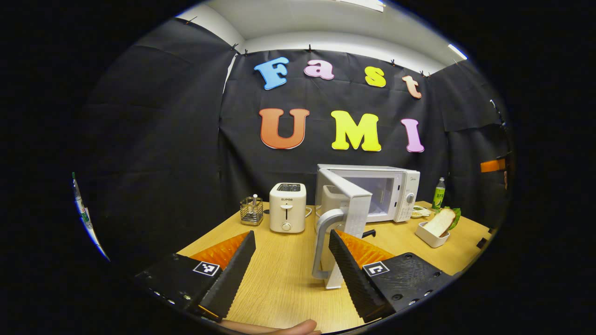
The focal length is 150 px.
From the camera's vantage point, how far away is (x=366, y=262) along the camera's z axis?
7.5 cm

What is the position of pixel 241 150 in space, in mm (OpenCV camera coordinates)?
(-354, -148, 917)

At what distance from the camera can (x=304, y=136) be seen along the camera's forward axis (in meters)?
0.92

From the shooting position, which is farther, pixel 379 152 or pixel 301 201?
pixel 379 152

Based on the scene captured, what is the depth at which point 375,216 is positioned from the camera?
1.662 ft

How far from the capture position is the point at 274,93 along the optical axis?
3.008 ft

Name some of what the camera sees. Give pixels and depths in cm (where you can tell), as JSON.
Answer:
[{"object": "white toaster", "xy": [288, 213], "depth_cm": 47.1}, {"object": "green bottle", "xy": [438, 194]}, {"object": "wire holder", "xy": [252, 210]}, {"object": "white microwave", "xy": [400, 193], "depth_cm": 48.4}, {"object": "white dish", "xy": [432, 238]}]

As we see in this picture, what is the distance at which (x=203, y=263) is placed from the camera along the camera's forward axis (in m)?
0.06

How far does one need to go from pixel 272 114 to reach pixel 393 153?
89.0 centimetres

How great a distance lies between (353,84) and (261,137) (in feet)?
2.68

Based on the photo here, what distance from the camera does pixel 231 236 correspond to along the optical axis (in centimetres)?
42.2

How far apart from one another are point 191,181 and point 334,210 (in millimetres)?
824

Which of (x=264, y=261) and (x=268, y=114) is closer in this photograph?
(x=264, y=261)

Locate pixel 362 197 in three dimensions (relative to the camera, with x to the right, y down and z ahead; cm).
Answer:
(8.4, 3.9, 17.4)

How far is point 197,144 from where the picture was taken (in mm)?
725

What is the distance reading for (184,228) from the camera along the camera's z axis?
2.034 feet

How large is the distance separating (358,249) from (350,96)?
1109 mm

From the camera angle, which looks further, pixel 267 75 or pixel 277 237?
pixel 267 75
